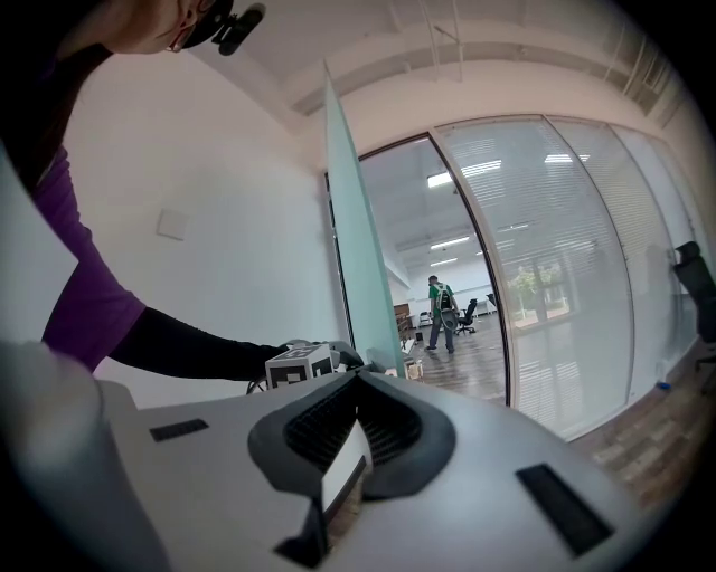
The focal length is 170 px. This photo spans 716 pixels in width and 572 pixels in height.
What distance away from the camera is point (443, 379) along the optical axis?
90.99 inches

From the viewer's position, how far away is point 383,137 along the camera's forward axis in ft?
3.583

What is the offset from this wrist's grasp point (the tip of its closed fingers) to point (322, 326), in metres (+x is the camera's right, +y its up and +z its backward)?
(-0.177, -0.163, -0.771)

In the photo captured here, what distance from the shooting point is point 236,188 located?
536 millimetres

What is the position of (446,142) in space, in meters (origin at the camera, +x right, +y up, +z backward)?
(0.629, 1.013, -0.888)

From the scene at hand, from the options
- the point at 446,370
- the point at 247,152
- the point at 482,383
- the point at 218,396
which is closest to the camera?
the point at 218,396

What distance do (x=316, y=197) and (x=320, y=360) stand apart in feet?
3.822

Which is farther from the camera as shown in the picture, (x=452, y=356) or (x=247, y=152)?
(x=452, y=356)

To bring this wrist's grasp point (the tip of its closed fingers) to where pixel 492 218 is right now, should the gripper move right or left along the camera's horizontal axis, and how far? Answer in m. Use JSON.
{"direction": "right", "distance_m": 0.774}

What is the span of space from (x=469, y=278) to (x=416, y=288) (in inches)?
57.01

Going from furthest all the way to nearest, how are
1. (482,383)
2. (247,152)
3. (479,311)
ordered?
(479,311) > (482,383) > (247,152)

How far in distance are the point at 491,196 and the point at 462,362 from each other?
2.890 meters

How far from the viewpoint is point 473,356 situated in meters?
2.675

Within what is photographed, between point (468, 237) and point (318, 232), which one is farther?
point (468, 237)

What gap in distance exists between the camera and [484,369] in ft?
7.065

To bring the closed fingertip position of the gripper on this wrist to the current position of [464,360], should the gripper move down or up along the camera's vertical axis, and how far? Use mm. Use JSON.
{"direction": "down", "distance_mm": 1315}

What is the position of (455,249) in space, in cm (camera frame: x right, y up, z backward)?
(267.2, 99.9, -414.5)

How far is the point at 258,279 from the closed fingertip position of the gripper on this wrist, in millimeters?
612

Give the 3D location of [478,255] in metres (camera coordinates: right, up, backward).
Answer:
(3.248, 0.840, -3.934)

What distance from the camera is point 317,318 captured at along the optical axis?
0.851 m

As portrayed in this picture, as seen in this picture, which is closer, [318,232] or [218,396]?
[218,396]

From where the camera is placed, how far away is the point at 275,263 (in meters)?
0.682

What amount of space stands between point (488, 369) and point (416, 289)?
2589mm

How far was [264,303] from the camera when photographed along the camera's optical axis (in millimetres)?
591

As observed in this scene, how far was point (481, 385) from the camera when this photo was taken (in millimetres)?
1790

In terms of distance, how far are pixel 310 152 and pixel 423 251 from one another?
12.898 feet

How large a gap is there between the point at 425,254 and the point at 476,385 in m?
3.390
